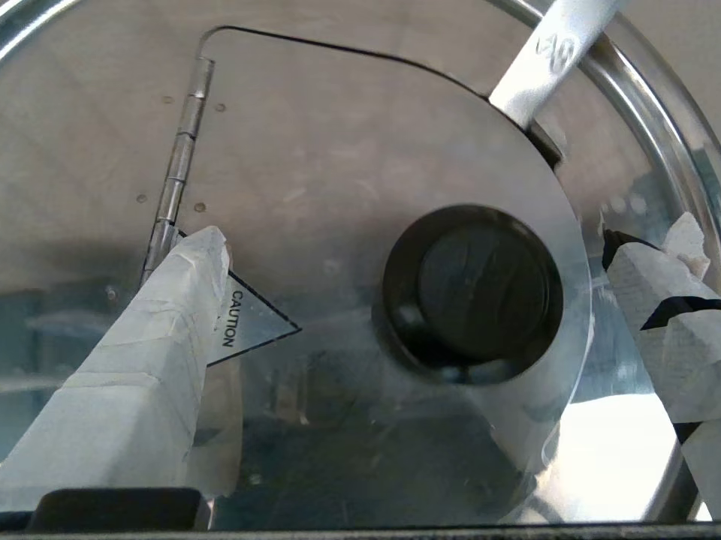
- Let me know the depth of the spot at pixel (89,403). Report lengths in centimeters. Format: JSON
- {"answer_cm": 7.4}
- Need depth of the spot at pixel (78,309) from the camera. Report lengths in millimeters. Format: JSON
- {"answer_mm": 126}
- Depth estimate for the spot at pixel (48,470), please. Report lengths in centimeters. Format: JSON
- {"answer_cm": 6.4}
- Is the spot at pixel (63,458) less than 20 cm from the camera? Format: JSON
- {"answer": true}
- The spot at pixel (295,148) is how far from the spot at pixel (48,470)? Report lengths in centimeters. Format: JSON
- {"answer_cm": 10.1}
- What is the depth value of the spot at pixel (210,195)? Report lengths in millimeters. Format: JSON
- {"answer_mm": 136}
